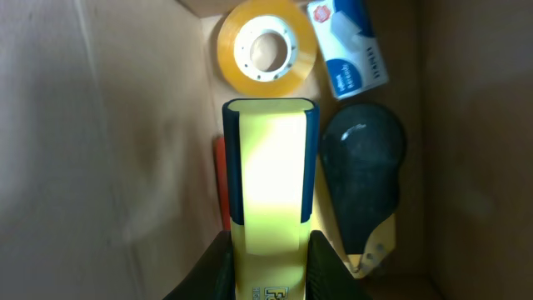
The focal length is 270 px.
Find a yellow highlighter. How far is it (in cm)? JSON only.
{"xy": [271, 126], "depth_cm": 6.3}
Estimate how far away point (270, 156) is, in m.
0.07
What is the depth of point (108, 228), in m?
0.08
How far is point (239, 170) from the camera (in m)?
0.07
